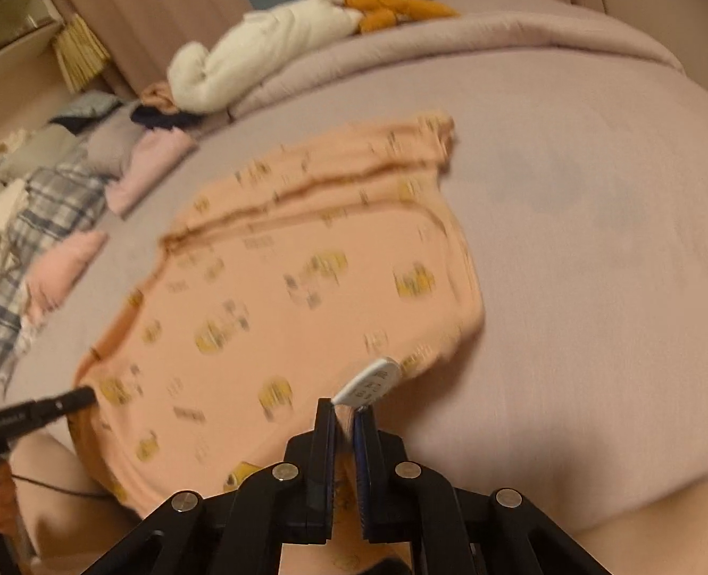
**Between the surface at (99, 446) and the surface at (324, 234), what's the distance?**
The actual distance between the surface at (99, 446) and the surface at (324, 234) is close to 25.7 cm.

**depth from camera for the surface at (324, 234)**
Looking through the camera, the surface at (324, 234) is about 25.8 cm away.

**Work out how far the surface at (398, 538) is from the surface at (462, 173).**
Straight-line distance, the surface at (398, 538) to the surface at (462, 173): 26.1 cm.

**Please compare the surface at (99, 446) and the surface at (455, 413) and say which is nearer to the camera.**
Comparing how far the surface at (99, 446) and the surface at (455, 413) are from the camera, the nearer is the surface at (455, 413).

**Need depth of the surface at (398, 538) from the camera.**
Along the camera's viewing axis, the surface at (398, 538) is 5.8 cm out.

